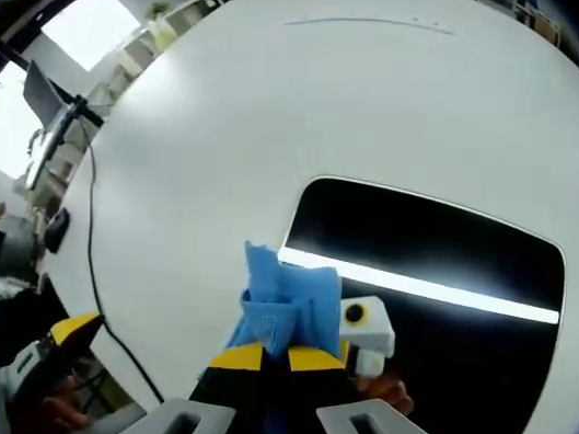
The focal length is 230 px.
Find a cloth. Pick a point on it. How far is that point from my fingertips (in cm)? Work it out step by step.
Where the fingertips would meet: pixel (283, 335), depth ≈ 12.8 cm
Cloth: pixel (289, 301), depth ≈ 11.1 cm
Forward = object depth - fingertip depth = 11.1 - 12.8 = -1.7 cm
Right of the fingertips ≈ 0.1 cm
Down from the fingertips ≈ -2.5 cm
Total distance = sqrt(forward^2 + right^2 + down^2) = sqrt((-1.7)^2 + 0.1^2 + (-2.5)^2) = 3.0 cm
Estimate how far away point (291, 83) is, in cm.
20.8
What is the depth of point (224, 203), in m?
0.19
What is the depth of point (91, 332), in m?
0.14
